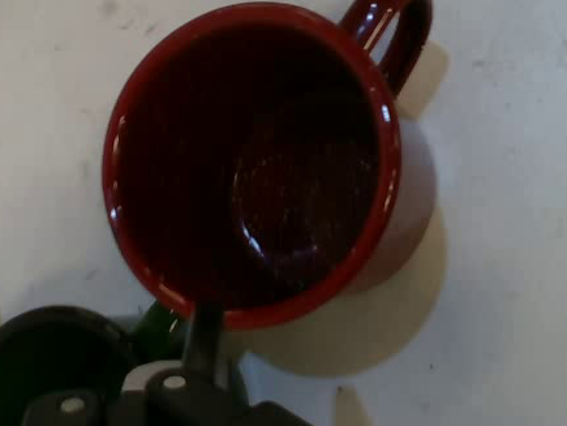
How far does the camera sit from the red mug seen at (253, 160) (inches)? 12.9
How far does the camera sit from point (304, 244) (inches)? 12.5
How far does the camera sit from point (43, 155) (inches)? 14.6
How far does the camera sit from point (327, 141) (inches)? 12.5
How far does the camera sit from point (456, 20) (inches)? 11.9
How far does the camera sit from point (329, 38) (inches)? 9.0
